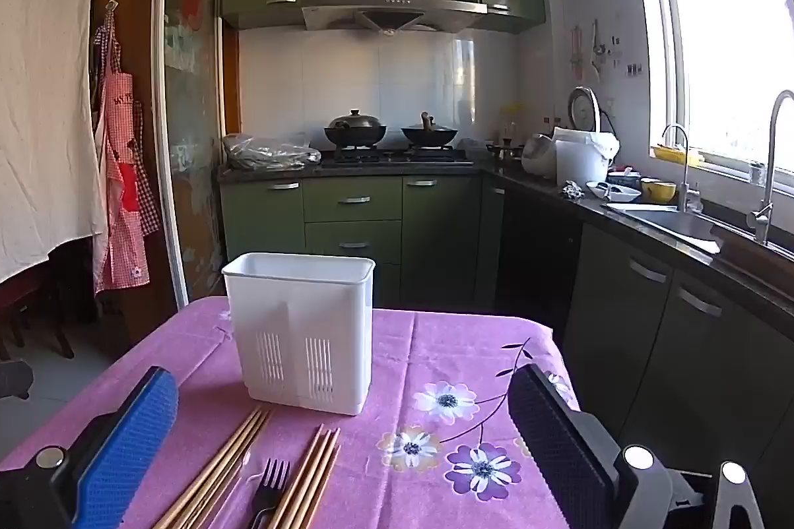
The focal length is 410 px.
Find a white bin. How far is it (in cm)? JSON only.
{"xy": [301, 312], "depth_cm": 37.7}
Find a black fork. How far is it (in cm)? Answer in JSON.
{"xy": [272, 484], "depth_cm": 32.1}
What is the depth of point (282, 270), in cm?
43.3
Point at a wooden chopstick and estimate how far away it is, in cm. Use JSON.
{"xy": [316, 496], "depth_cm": 30.7}
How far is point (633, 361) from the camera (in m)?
0.782
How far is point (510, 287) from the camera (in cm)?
161.2
